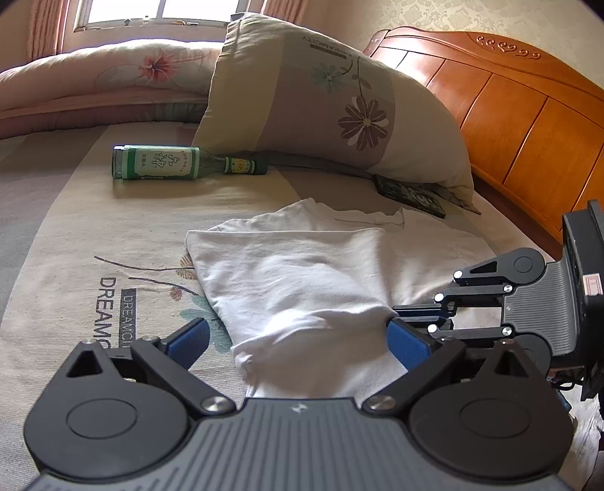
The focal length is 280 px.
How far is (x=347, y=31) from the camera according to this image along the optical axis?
158.2cm

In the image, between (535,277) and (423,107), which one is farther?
(423,107)

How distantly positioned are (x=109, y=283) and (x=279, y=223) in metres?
0.204

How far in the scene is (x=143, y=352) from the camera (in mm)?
80

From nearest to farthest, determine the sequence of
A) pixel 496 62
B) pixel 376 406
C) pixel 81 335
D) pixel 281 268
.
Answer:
pixel 376 406
pixel 81 335
pixel 281 268
pixel 496 62

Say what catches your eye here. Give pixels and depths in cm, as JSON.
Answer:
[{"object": "bed", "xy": [75, 233], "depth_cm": 23.3}]

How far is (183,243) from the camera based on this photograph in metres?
0.276

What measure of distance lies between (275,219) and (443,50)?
126.8cm

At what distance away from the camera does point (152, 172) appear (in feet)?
1.132

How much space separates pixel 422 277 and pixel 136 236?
1.079ft

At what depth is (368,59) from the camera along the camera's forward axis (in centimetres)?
50.1

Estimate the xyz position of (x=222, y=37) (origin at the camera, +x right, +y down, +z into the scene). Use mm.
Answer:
(-605, -1716, 1667)

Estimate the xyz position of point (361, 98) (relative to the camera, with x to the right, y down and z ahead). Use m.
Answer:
(0.115, -0.293, 0.457)

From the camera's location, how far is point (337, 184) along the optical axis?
485mm

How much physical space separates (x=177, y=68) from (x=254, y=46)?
7.52 inches

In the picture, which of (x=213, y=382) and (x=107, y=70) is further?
(x=107, y=70)

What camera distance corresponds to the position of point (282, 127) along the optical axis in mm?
435

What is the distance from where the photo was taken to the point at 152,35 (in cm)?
141.8
